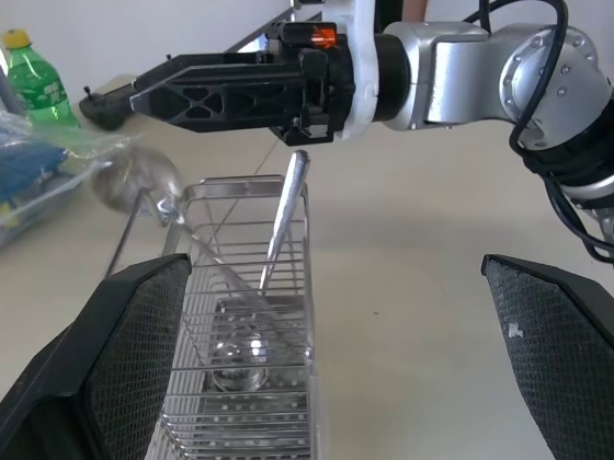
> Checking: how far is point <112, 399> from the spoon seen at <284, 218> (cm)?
They're about 21.3 cm apart.
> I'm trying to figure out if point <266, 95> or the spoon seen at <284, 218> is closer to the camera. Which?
Point <266, 95> is nearer.
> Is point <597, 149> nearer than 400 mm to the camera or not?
yes
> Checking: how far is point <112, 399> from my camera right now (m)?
About 0.063 m from the camera.
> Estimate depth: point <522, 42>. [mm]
It's about 228 mm away.
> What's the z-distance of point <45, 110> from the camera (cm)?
I'd estimate 56.6 cm.
